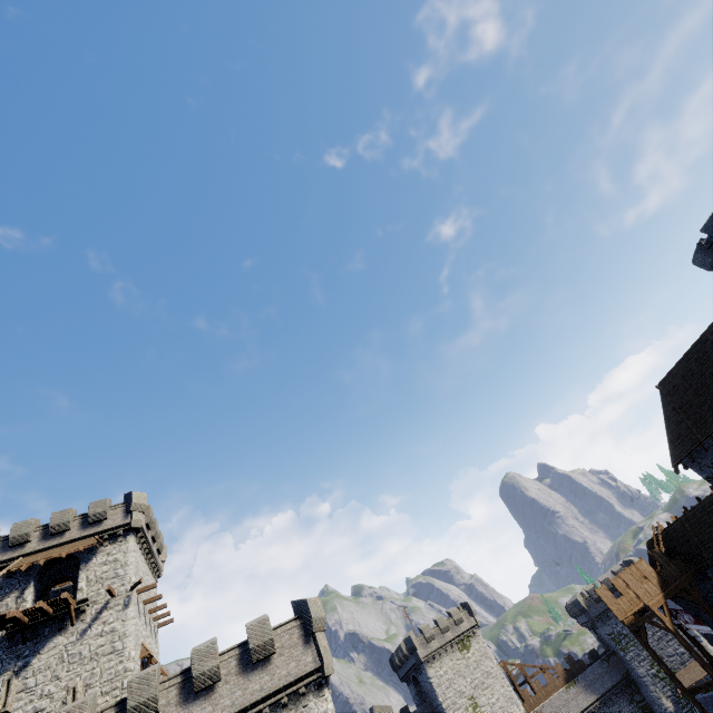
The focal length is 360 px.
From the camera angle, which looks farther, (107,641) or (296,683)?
(107,641)

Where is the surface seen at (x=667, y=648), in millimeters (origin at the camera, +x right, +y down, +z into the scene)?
(41161, 38657, 47125)

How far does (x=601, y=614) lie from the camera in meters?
50.9

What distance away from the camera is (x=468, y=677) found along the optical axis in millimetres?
46719

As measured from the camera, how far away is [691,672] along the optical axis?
4503 centimetres

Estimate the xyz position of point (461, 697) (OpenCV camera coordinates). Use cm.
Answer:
(1331, 4316, 4506)

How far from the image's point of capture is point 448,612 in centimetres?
5194

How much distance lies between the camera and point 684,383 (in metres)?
30.4

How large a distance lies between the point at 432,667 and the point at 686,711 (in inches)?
1205

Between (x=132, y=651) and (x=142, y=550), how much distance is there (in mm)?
8698

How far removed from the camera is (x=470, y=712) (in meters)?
44.1

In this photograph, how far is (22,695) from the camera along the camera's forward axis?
71.8ft

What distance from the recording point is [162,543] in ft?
119

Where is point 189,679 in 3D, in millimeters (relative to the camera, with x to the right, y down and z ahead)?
(-9008, 17444, 19281)

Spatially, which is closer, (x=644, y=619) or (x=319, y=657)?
(x=319, y=657)

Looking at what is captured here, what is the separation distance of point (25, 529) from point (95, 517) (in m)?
4.67

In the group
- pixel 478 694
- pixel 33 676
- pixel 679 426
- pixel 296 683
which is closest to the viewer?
pixel 296 683

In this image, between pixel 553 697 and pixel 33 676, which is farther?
pixel 553 697

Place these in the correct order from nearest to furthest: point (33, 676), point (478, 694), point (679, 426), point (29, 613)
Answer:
point (33, 676)
point (29, 613)
point (679, 426)
point (478, 694)

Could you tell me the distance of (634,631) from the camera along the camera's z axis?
25.5 meters

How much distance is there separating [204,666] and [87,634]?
1171 cm

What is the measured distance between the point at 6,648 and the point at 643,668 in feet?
225

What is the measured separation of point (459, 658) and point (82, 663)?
45.4 meters
